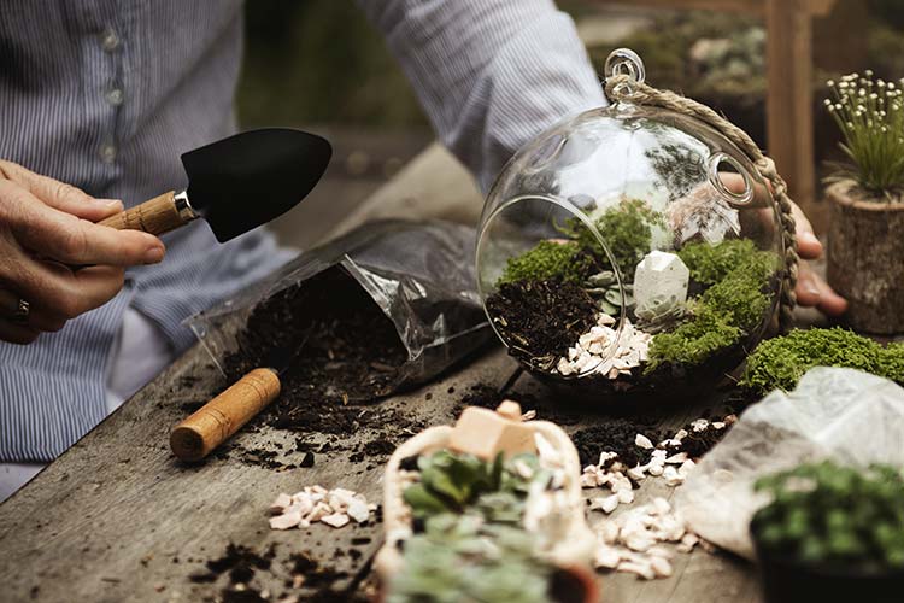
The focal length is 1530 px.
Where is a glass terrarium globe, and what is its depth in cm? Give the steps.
Location: (630, 249)
Edges: (476, 256), (782, 244)
Span in pixels = sqrt((782 - 476)^2 + (256 - 244)^2) = 306 px
Real span ≈ 18.5 cm
Depth = focal length * real span / span in pixels = 1530 * 18.5 / 306 = 92.5 cm
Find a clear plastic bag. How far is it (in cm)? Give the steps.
Location: (393, 284)
Edges: (188, 320), (475, 286)
Span in pixels = sqrt((475 - 188)^2 + (320 - 286)^2) = 289 px
Real span ≈ 19.9 cm
Depth = focal length * real span / span in pixels = 1530 * 19.9 / 289 = 105.4 cm
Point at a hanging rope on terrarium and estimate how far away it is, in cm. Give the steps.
Location: (673, 101)
Edges: (622, 48), (796, 304)
Span in pixels = sqrt((796 - 622)^2 + (304 - 48)^2) = 310 px
Real span ≈ 19.3 cm
Depth = focal length * real span / span in pixels = 1530 * 19.3 / 310 = 95.3 cm
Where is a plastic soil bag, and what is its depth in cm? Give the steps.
Location: (356, 317)
Edges: (213, 358), (474, 281)
Span in pixels = sqrt((474 - 213)^2 + (358 - 281)^2) = 272 px
Real span ≈ 18.7 cm
Depth = focal length * real span / span in pixels = 1530 * 18.7 / 272 = 105.2 cm
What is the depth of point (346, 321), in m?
1.061
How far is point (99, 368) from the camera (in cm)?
112.4
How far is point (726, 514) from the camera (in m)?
0.803
